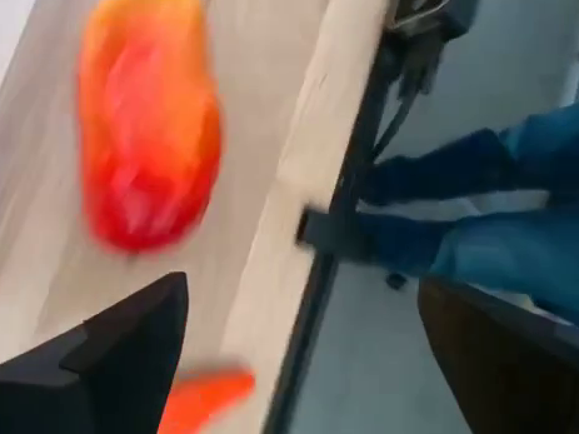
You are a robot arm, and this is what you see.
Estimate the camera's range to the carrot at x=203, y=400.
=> 19.7 cm
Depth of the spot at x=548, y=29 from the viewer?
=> 185.3 cm
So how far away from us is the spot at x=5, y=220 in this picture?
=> 16.7 cm
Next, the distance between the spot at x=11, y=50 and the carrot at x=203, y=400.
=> 18.3 cm
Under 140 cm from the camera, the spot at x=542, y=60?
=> no
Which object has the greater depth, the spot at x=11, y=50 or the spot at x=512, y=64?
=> the spot at x=512, y=64
